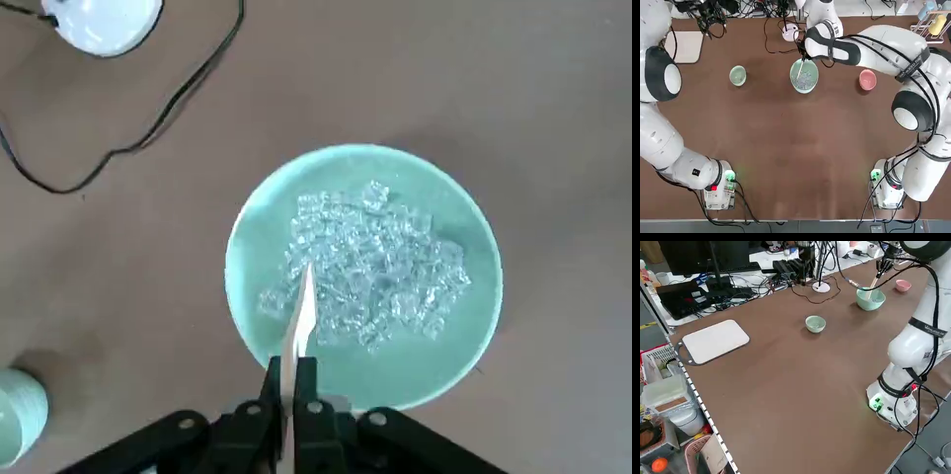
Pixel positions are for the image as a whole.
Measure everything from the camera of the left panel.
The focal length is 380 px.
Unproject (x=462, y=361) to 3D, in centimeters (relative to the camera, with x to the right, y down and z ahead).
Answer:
(10.1, 8.6, 26.6)

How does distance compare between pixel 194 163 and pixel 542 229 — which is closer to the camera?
pixel 542 229

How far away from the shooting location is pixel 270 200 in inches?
11.42

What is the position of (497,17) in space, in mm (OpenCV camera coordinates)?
(147, -181, 309)

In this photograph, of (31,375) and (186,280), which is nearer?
(186,280)

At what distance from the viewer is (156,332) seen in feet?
1.430

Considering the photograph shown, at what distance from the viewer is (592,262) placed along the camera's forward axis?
1.065 feet

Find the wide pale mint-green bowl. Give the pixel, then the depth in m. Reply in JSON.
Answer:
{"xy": [464, 242], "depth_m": 0.284}

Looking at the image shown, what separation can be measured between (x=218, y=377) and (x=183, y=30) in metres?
0.364

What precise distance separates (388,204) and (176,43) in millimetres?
262

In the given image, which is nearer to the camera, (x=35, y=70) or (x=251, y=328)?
(x=251, y=328)

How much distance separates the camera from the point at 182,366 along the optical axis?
43.6 cm

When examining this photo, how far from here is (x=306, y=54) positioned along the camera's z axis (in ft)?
1.144

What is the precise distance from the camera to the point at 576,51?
11.85 inches

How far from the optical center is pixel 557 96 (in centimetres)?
30.9

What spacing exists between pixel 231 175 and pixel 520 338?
31.6 cm

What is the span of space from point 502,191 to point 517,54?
0.368 ft

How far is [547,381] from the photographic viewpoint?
35.0 cm

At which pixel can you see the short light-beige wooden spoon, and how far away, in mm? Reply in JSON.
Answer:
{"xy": [300, 315], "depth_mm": 170}
